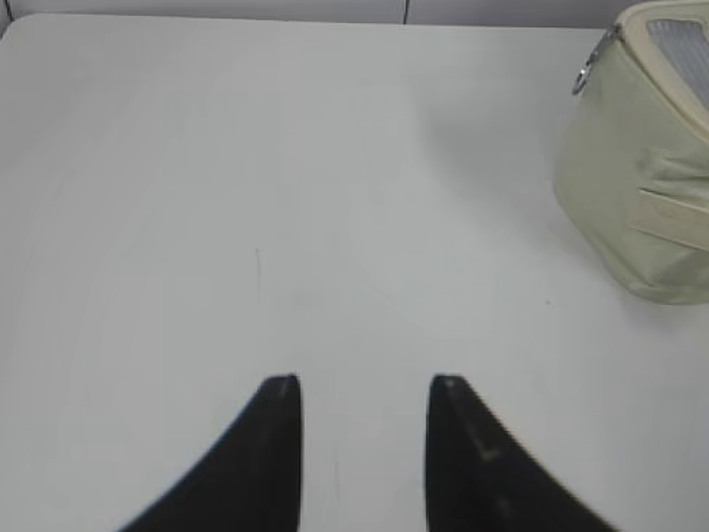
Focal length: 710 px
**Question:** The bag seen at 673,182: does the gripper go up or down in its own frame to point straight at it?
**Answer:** down

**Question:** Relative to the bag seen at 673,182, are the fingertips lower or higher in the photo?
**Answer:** lower

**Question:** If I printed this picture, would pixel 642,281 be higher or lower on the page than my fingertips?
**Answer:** higher

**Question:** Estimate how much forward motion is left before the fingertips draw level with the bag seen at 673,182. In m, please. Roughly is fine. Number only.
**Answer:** 0.30

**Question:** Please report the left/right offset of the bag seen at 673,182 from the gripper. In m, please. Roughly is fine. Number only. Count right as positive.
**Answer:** +0.18

